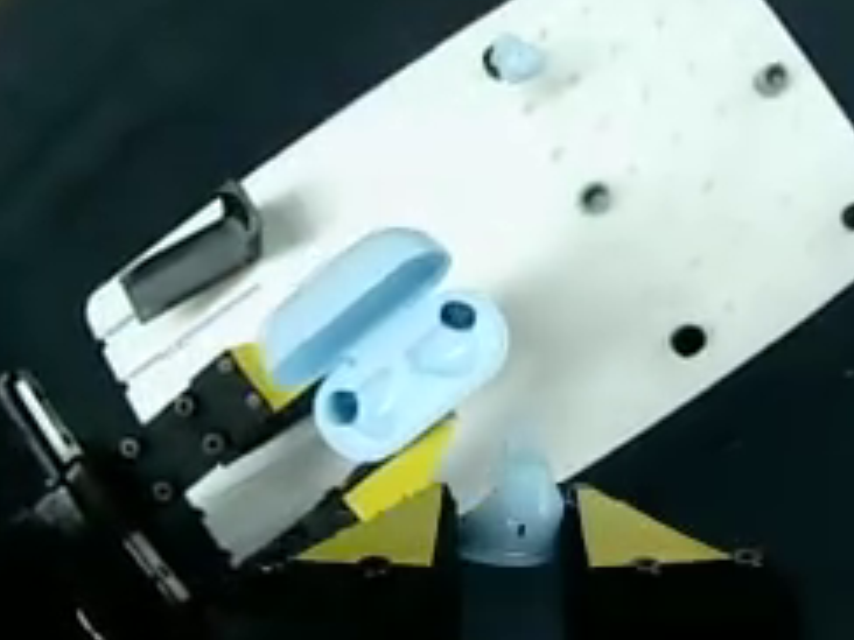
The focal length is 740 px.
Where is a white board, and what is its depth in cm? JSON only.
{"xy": [750, 208], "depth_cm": 25.9}
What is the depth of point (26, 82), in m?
0.294
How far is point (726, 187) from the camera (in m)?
0.260
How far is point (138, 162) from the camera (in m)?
0.285
